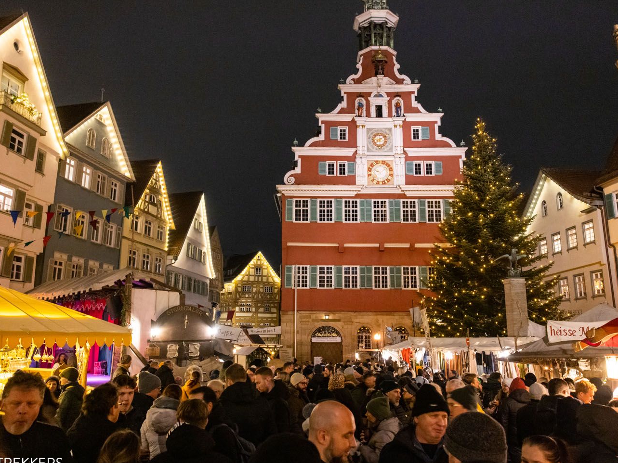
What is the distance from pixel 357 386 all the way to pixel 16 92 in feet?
64.1

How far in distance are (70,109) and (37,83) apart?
221 inches

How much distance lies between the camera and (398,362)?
74.1 feet

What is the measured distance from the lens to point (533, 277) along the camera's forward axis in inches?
953

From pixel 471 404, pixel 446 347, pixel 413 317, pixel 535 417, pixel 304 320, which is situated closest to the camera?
pixel 471 404

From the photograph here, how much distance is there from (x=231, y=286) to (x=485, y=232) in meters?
43.2

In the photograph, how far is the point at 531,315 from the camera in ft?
76.4

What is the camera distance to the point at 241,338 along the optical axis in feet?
70.7

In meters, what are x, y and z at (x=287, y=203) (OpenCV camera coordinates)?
(-1.47, -1.92, 34.12)

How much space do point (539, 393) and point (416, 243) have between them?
2742 cm

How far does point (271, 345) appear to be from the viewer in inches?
1308

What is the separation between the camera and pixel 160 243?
31758mm

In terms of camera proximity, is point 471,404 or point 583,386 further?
point 583,386

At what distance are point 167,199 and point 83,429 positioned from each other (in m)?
29.5

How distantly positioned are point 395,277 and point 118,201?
17.9 metres

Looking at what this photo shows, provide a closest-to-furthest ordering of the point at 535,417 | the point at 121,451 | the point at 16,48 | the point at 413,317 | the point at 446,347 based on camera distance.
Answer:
1. the point at 121,451
2. the point at 535,417
3. the point at 446,347
4. the point at 16,48
5. the point at 413,317

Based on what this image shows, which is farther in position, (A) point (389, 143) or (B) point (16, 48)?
(A) point (389, 143)

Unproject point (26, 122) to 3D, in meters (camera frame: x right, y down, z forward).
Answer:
(-11.26, -4.37, 19.88)

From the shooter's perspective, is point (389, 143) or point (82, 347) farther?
point (389, 143)

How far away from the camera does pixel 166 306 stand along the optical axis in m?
18.5

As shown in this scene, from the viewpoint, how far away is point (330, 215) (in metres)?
34.0

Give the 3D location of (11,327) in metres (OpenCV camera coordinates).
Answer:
(-4.14, 1.33, 6.94)

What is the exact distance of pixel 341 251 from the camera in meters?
33.6
